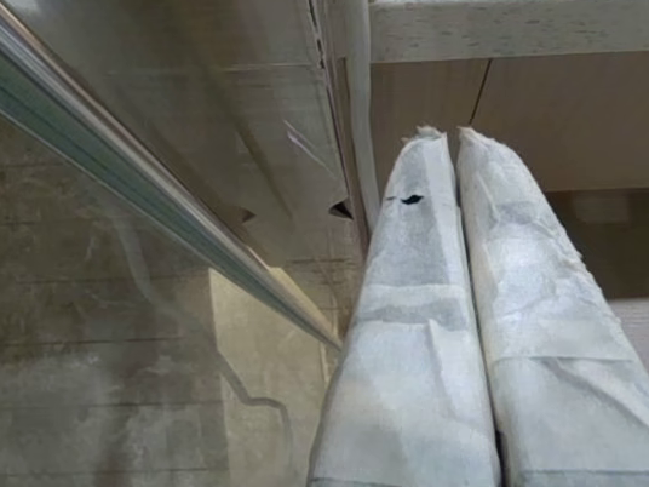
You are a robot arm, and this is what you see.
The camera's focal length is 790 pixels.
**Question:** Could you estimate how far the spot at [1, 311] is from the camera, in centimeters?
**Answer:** Around 102.7cm

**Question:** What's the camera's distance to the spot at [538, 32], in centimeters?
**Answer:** Around 21.6cm

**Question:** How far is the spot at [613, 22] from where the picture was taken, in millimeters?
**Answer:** Around 213mm

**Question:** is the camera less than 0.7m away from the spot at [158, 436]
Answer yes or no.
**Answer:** No

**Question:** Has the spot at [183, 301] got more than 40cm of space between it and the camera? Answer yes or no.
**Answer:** Yes

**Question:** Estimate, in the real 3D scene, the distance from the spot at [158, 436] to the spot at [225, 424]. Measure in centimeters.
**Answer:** Around 8.3cm

